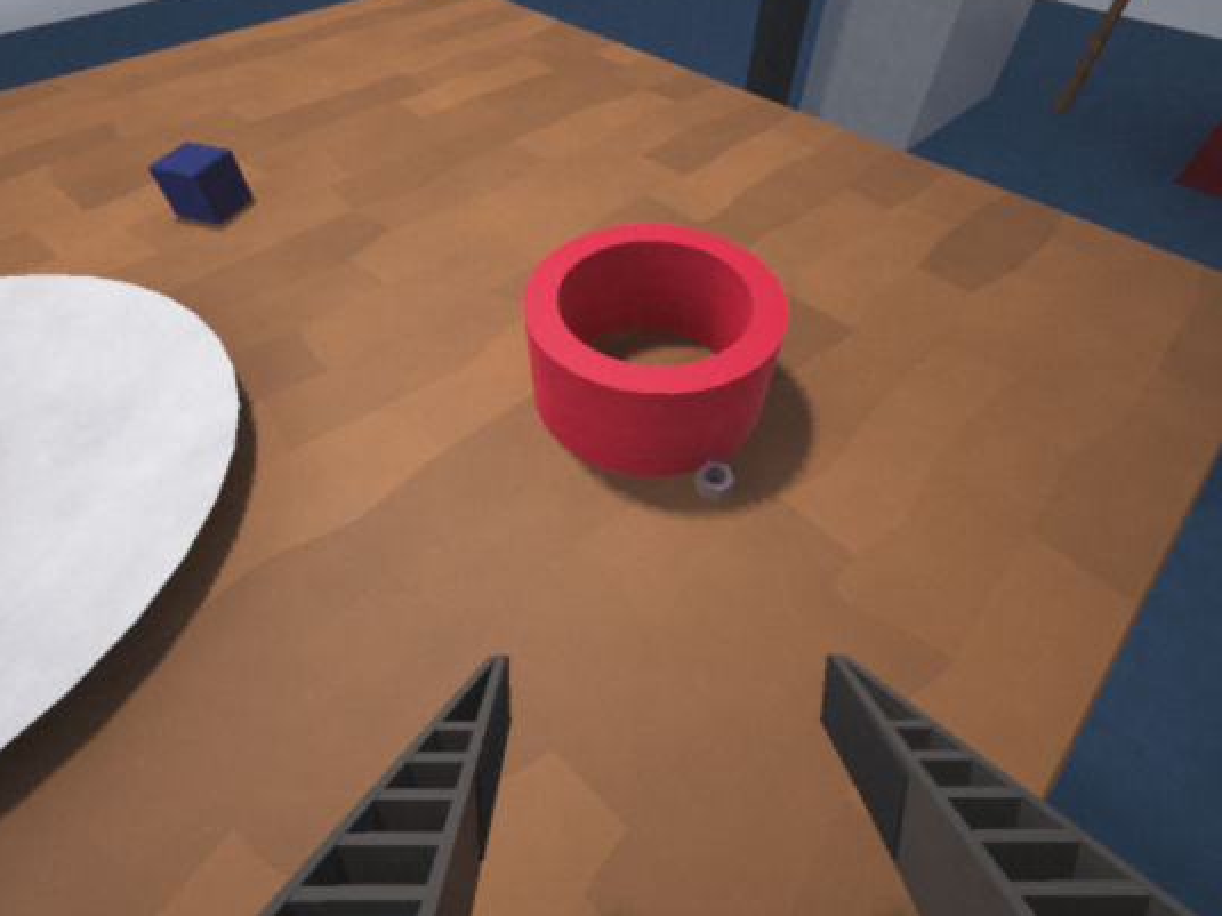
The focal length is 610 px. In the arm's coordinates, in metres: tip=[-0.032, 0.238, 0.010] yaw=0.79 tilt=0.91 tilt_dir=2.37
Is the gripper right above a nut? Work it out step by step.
Nut: at (718, 473)
Where the gripper would land if it went straight down: (645, 764)
Error right in the picture: about 0.034 m
Error up in the picture: about 0.102 m
Picture right, in the arm's axes = (cos(yaw), sin(yaw)) = (cos(0.79), sin(0.79)) = (0.704, 0.710)
Picture up, in the arm's axes = (-sin(yaw), cos(yaw)) = (-0.710, 0.704)
Move = error right * picture right + error up * picture up = 0.034 * (0.704, 0.710) + 0.102 * (-0.710, 0.704) = (-0.048, 0.096) m
Target = tip + move = (-0.032, 0.238) + (-0.048, 0.096) = (-0.080, 0.334) m
Length of the move = sqrt((-0.048)^2 + 0.096^2) = 0.107 m
Lined up (within 0.02 m)? 0.107 >= 0.02, so no
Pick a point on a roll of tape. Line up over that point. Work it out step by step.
Roll of tape: at (652, 295)
Where the gripper would land if it went straight down: (645, 764)
Error right in the picture: about 0.011 m
Error up in the picture: about 0.192 m
Picture right, in the arm's axes = (cos(yaw), sin(yaw)) = (cos(0.79), sin(0.79)) = (0.704, 0.710)
Picture up, in the arm's axes = (-sin(yaw), cos(yaw)) = (-0.710, 0.704)
Move = error right * picture right + error up * picture up = 0.011 * (0.704, 0.710) + 0.192 * (-0.710, 0.704) = (-0.129, 0.143) m
Target = tip + move = (-0.032, 0.238) + (-0.129, 0.143) = (-0.161, 0.381) m
Length of the move = sqrt((-0.129)^2 + 0.143^2) = 0.193 m
Lined up before moving (within 0.02 m)? 0.193 >= 0.02, so no
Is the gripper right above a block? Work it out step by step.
Block: at (202, 181)
Where the gripper would land if it went straight down: (645, 764)
Error right in the picture: about -0.230 m
Error up in the picture: about 0.283 m
Picture right, in the arm's axes = (cos(yaw), sin(yaw)) = (cos(0.79), sin(0.79)) = (0.704, 0.710)
Picture up, in the arm's axes = (-sin(yaw), cos(yaw)) = (-0.710, 0.704)
Move = error right * picture right + error up * picture up = -0.230 * (0.704, 0.710) + 0.283 * (-0.710, 0.704) = (-0.363, 0.036) m
Target = tip + move = (-0.032, 0.238) + (-0.363, 0.036) = (-0.395, 0.274) m
Length of the move = sqrt((-0.363)^2 + 0.036^2) = 0.365 m
Lined up (within 0.02 m)? 0.365 >= 0.02, so no
